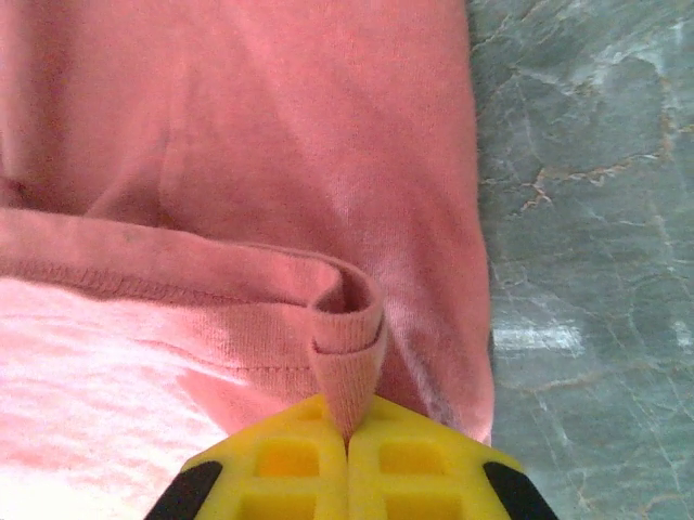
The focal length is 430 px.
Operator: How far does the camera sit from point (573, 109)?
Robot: 11.1 cm
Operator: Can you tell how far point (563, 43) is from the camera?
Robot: 10.6 cm
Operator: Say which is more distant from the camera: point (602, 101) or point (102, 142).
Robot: Point (102, 142)
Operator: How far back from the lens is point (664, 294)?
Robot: 12.0 cm
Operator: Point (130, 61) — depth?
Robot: 14.0 cm
